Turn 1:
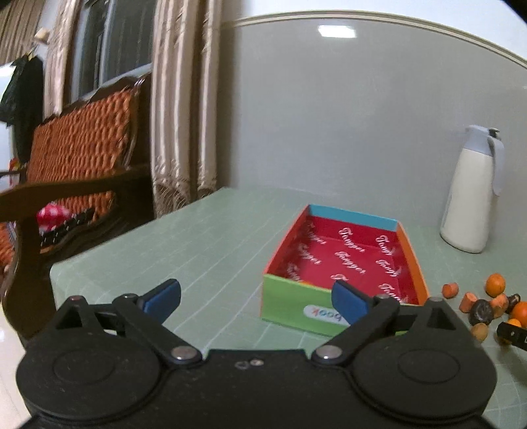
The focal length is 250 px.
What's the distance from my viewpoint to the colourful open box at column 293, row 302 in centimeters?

21.5

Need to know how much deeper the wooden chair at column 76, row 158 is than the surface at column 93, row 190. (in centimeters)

28.8

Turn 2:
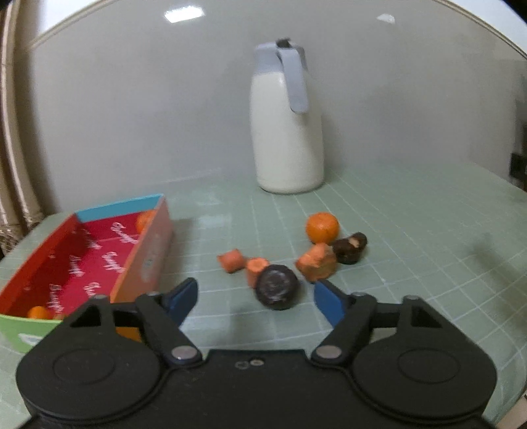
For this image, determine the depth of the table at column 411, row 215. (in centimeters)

31.2

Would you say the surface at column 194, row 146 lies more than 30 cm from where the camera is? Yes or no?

yes

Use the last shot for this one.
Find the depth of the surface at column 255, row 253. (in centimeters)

28.0

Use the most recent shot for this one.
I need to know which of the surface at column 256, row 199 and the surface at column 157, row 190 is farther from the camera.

surface at column 157, row 190

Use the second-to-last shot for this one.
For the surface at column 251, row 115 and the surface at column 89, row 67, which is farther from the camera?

surface at column 89, row 67

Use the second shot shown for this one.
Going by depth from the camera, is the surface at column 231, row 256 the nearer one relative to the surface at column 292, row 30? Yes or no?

yes

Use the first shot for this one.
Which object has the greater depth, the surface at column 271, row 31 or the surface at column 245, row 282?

surface at column 271, row 31

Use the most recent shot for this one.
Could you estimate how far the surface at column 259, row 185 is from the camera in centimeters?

45.6

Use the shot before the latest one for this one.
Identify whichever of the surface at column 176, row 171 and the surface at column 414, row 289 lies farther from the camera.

surface at column 176, row 171

